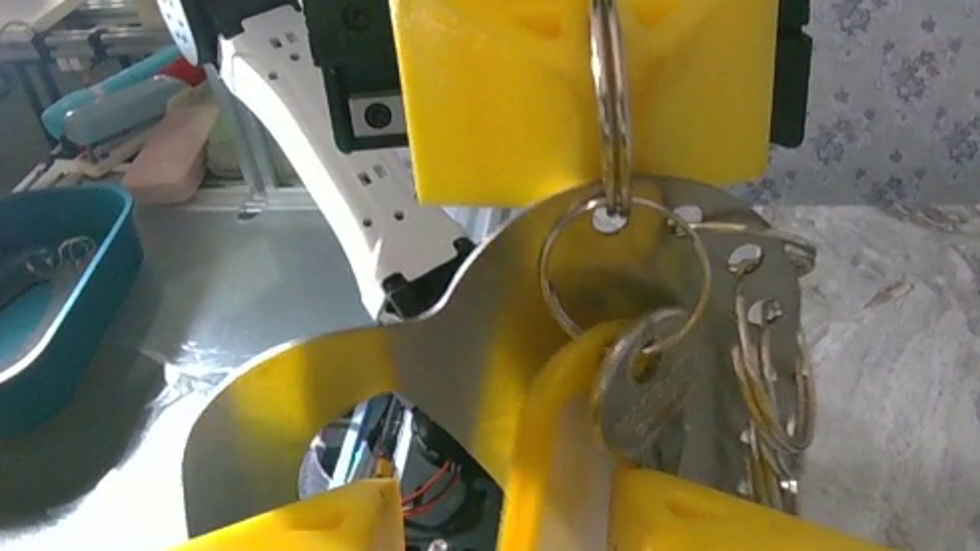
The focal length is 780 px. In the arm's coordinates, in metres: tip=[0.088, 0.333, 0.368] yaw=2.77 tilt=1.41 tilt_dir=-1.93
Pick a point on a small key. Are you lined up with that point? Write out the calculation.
Small key: at (639, 400)
Going straight down, the gripper lands at: (506, 511)
Offset right in the image: about 0.016 m
Offset up in the image: about 0.002 m
Image right, in the arm's axes = (cos(yaw), sin(yaw)) = (cos(2.77), sin(2.77)) = (-0.932, 0.363)
Image up, in the arm's axes = (-sin(yaw), cos(yaw)) = (-0.363, -0.932)
Move = offset right * image right + offset up * image up = 0.016 * (-0.932, 0.363) + 0.002 * (-0.363, -0.932) = (-0.016, 0.004) m
Goal = tip + move = (0.088, 0.333) + (-0.016, 0.004) = (0.072, 0.337) m
Distance to move = sqrt((-0.016)^2 + 0.004^2) = 0.016 m
Lined up (within 0.02 m)? 0.016 < 0.02, so yes
